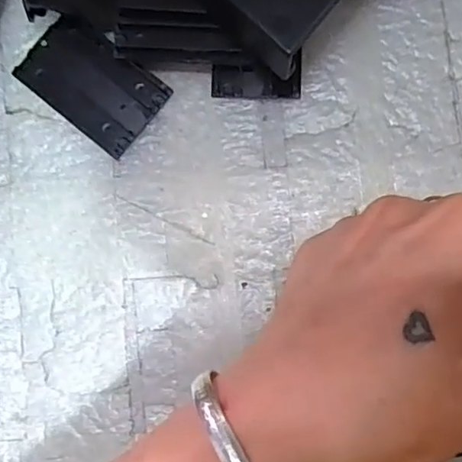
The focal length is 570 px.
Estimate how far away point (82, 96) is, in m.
0.22
